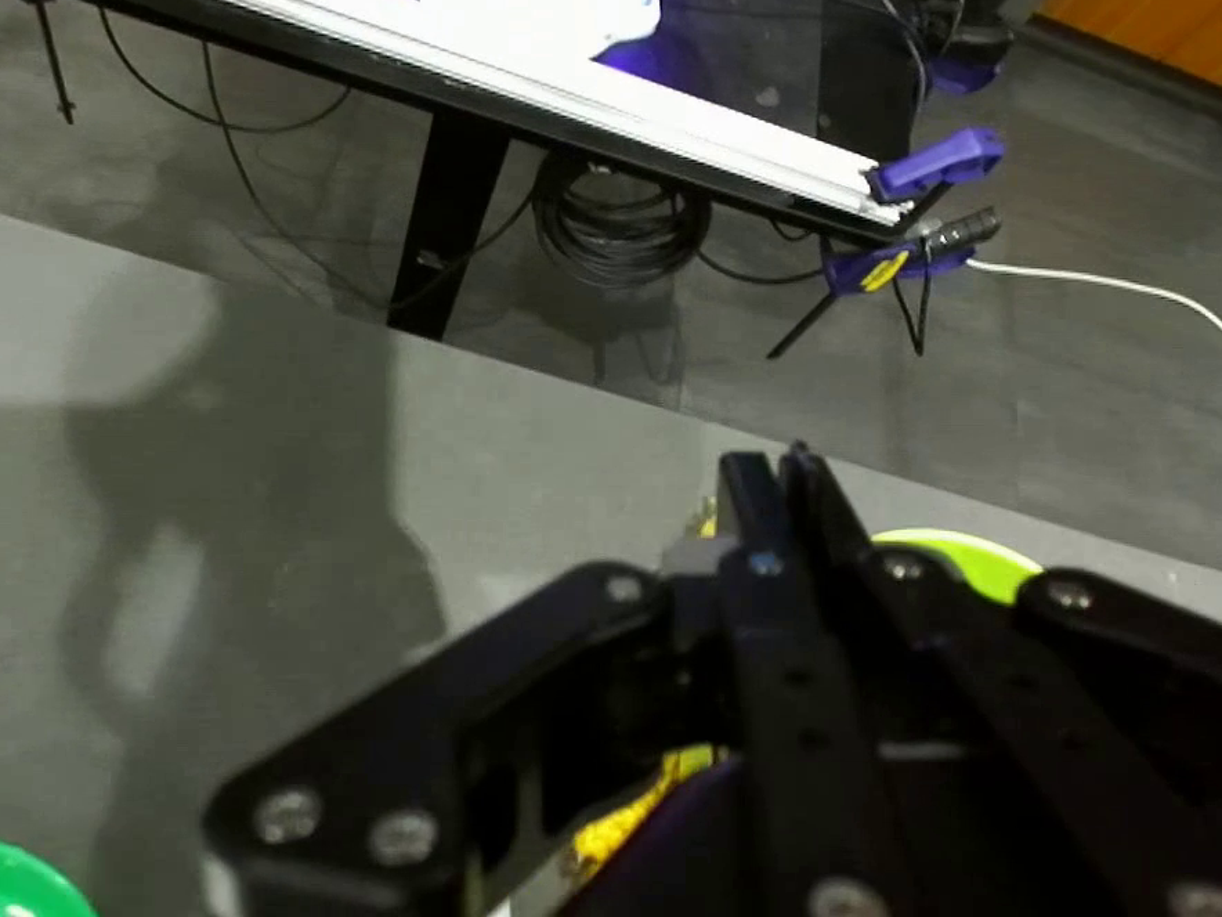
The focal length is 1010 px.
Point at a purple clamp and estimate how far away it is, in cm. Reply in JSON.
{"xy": [957, 161], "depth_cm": 61.5}
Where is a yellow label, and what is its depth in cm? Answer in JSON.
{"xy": [882, 271], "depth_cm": 75.7}
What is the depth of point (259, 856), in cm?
8.0
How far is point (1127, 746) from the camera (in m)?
0.089
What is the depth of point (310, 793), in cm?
8.7
